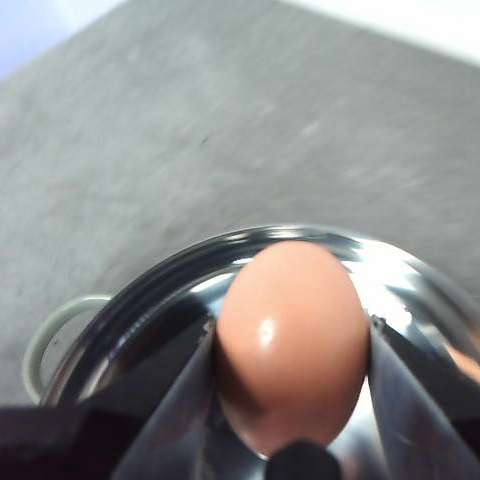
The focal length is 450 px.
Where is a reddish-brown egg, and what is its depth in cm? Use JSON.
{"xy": [291, 335], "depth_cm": 10.6}
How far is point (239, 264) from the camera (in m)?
0.262
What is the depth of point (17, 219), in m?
0.475
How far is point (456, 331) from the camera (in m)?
0.227
